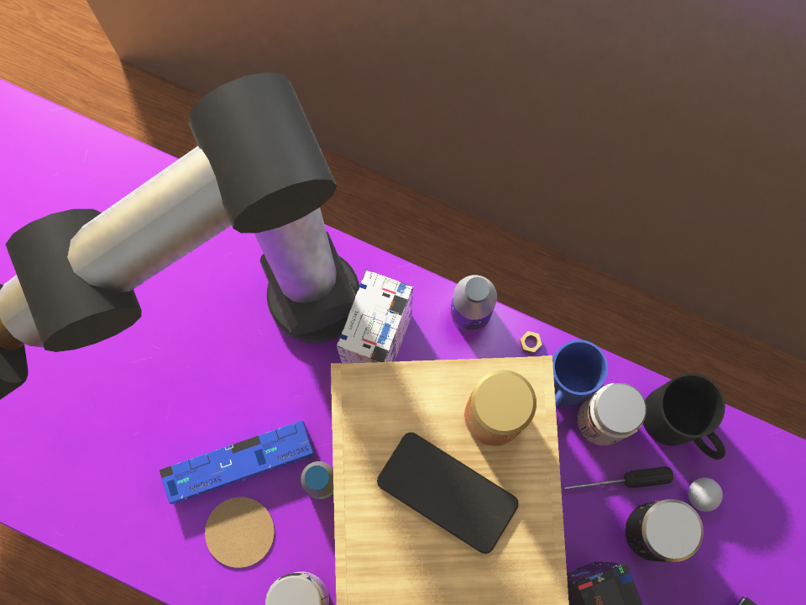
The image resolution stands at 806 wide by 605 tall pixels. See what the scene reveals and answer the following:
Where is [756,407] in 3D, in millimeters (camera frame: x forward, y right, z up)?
(2246, 716, -212)

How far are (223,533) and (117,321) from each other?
19.08 inches

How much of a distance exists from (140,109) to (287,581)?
1.374m

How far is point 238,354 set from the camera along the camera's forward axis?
1481 mm

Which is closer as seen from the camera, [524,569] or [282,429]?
[524,569]

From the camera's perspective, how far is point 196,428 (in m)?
1.460

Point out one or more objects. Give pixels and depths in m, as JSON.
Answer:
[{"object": "can", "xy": [664, 531], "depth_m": 1.324}, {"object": "phone", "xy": [447, 492], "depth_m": 1.198}]

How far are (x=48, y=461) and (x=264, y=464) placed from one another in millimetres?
290

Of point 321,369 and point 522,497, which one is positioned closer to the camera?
point 522,497

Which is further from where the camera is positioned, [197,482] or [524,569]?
[197,482]

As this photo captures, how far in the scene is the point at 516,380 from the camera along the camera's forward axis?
1110 millimetres

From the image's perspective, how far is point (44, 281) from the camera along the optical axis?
992 mm

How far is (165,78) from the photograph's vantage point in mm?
2397

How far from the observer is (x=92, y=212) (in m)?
1.029

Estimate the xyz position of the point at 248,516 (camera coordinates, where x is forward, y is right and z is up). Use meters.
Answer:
(1.431, -0.200, -0.276)

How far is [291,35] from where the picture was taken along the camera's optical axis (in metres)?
1.864

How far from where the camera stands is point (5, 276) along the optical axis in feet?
4.934

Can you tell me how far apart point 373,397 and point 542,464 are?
20.0cm
